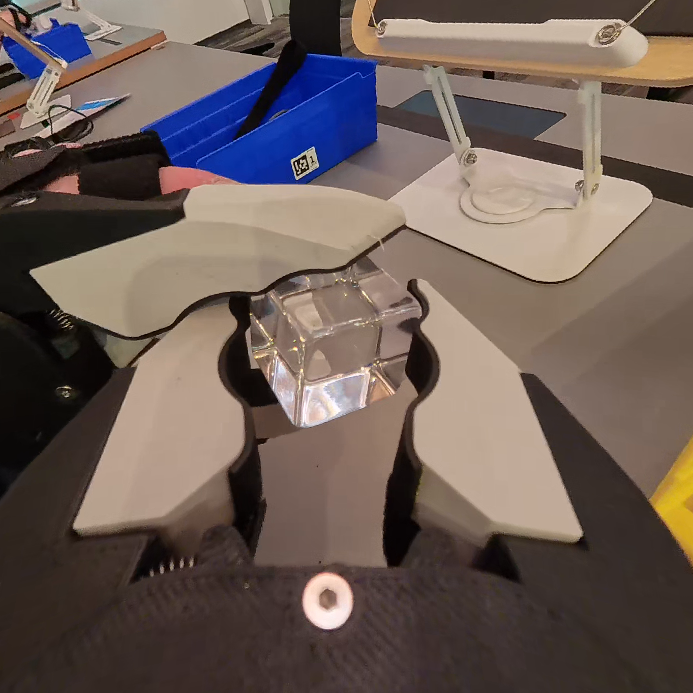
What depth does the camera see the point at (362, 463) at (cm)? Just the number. 29.2
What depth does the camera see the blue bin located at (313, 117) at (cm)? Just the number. 49.8
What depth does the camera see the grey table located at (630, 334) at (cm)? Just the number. 31.2
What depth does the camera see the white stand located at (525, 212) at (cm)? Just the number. 40.8
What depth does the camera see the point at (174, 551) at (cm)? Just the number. 6.6
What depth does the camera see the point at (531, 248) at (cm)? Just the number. 38.4
